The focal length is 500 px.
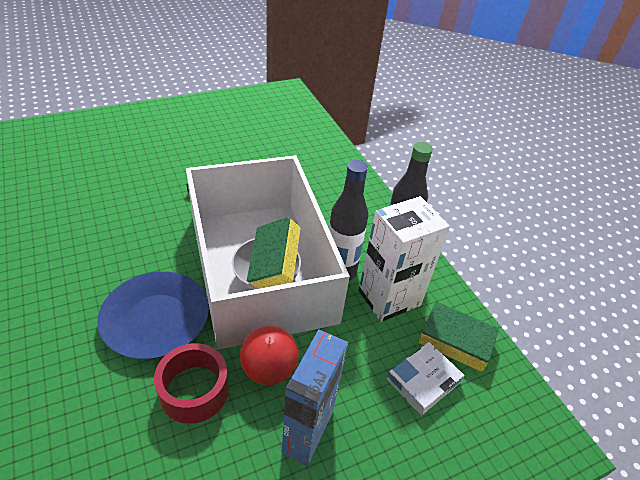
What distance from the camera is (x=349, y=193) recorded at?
75.3cm

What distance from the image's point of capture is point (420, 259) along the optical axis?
0.74 metres

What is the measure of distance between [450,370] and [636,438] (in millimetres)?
1347

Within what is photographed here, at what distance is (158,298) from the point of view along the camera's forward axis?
0.82m

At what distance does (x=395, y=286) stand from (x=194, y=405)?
1.093 feet

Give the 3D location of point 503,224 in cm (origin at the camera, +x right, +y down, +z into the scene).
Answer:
(87.0, -7.3, 236.7)

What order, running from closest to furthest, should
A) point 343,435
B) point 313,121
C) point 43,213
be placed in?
point 343,435 < point 43,213 < point 313,121

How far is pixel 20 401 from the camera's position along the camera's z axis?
2.240 feet

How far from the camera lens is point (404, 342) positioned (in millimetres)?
799

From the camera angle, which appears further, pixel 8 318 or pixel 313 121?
pixel 313 121

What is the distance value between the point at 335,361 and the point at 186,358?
26.1 centimetres

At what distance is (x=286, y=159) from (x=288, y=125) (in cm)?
32.1

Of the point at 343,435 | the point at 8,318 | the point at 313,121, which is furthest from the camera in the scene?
the point at 313,121

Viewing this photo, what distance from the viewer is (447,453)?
67.9 centimetres

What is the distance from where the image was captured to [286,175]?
94.2cm

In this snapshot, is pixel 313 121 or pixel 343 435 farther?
pixel 313 121

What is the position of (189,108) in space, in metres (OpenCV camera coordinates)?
(-0.320, -0.323, 1.226)

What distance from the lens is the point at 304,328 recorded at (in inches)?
31.19

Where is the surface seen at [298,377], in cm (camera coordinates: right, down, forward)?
(-2.3, 15.0, 54.6)

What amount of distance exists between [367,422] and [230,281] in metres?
0.33

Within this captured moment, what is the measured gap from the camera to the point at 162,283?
0.83m

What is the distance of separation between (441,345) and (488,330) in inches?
3.17

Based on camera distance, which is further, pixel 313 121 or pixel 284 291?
pixel 313 121
